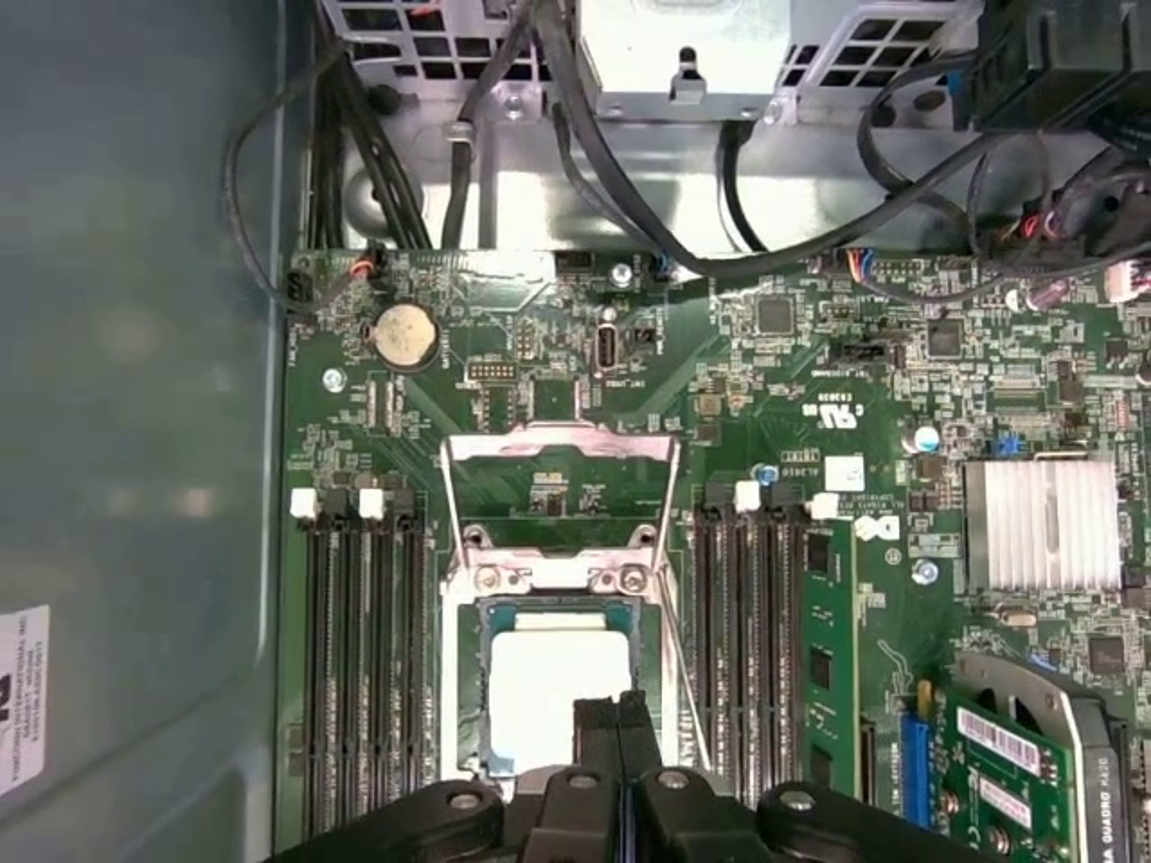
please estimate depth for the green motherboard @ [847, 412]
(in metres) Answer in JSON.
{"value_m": 0.238}
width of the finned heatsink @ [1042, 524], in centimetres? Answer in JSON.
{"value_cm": 4.7}
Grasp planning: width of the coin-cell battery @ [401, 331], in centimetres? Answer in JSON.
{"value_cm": 2.2}
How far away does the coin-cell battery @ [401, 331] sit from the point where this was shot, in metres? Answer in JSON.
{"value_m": 0.230}
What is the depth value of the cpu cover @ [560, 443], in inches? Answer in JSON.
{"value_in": 9.1}
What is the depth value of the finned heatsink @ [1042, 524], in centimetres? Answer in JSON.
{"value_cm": 22.8}
